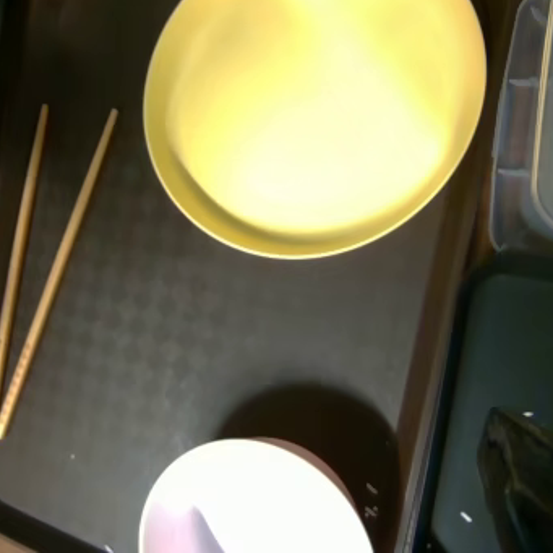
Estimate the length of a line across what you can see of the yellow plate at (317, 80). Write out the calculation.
Actual span: about 18.4 cm
Edges: (145, 113), (479, 113)
Span in pixels = 479 - 145 = 334 px
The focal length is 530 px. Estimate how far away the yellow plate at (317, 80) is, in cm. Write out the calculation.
Distance = focal length * actual span / span in pixels = 530 * 18.4 / 334 = 29.2 cm
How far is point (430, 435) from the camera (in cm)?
26.8
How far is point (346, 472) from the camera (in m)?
0.28
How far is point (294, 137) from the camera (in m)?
0.30
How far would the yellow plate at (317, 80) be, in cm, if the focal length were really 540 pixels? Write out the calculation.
Distance = focal length * actual span / span in pixels = 540 * 18.4 / 334 = 29.7 cm
